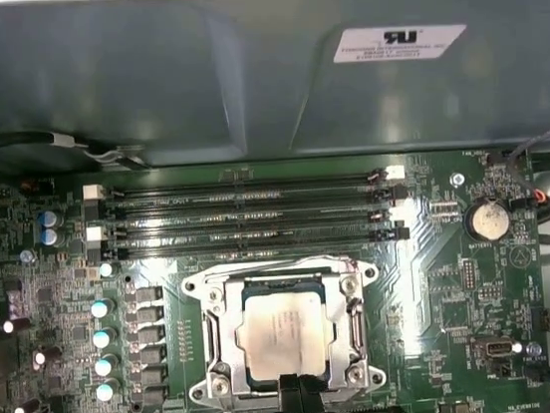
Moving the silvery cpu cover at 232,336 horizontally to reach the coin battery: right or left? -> Right.
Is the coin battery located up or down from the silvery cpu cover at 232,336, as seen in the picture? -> Up.
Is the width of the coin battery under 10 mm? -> No.
